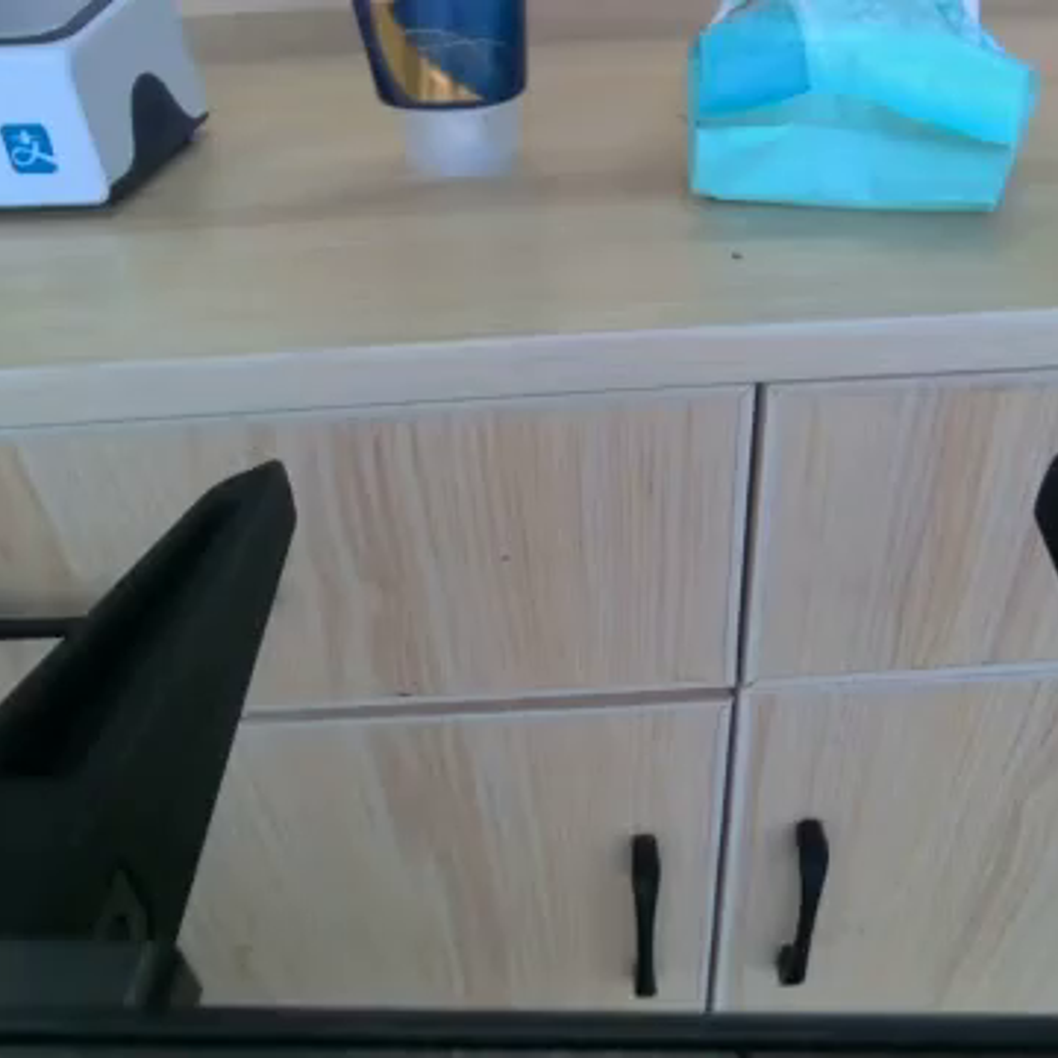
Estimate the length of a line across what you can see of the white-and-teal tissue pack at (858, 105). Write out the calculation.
Real size ≈ 9.5 cm
Edges: (692, 105), (1033, 105)
Size in pixels = 1033 − 692 = 341 px
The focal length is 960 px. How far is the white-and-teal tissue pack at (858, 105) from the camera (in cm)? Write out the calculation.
Distance from the camera = focal length × real size / size in pixels = 960 × 9.5 / 341 = 26.7 cm
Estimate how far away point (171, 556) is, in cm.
9.8
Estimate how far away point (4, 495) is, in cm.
26.6
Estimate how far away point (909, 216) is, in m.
0.293
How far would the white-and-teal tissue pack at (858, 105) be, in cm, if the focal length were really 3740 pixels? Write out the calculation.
Distance from the camera = focal length × real size / size in pixels = 3740 × 9.5 / 341 = 104.2 cm
